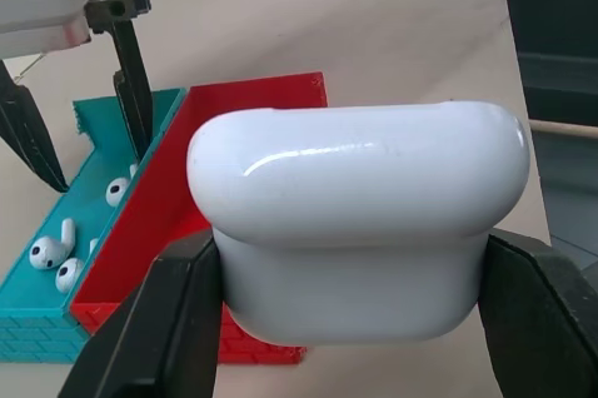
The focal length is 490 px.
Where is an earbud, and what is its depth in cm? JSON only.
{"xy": [48, 253], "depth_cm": 20.9}
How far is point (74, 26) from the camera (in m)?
0.142
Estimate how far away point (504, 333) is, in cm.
8.3
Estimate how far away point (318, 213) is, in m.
0.073
